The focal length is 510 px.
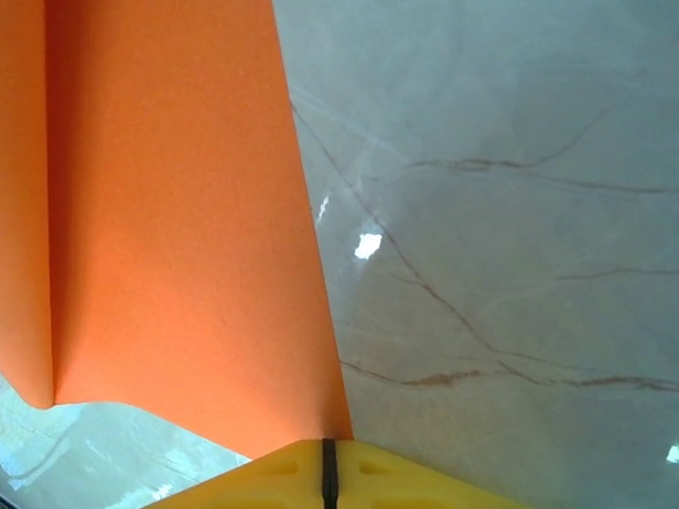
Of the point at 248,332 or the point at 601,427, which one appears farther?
the point at 248,332

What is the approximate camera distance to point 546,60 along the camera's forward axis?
4.3cm

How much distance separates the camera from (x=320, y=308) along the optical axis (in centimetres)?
7.4

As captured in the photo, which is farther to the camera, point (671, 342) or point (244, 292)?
point (244, 292)

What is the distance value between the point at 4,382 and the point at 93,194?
0.503ft

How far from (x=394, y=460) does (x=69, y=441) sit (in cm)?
16.5

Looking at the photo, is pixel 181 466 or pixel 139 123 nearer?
pixel 139 123

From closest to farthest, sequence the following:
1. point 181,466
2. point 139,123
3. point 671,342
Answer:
1. point 671,342
2. point 139,123
3. point 181,466

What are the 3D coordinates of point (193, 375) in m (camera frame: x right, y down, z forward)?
(-0.031, 0.025, 0.103)

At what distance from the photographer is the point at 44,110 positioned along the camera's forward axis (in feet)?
0.27

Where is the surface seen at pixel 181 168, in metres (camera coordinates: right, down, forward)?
(-0.023, -0.012, 0.073)

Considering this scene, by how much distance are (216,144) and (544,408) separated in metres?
0.05

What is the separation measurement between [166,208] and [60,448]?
0.577ft

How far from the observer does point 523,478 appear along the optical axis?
70 mm

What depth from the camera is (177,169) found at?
2.89 inches

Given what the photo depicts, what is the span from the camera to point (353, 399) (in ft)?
0.27

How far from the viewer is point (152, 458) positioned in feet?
0.49

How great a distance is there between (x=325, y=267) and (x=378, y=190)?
0.050 ft

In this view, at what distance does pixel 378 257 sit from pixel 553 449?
0.03 metres

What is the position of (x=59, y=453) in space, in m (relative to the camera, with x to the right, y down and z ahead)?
(-0.121, 0.086, 0.210)

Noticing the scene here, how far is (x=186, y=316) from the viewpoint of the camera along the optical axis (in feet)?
0.30

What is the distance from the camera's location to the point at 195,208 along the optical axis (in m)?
0.08

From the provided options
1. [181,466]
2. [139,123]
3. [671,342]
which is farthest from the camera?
[181,466]
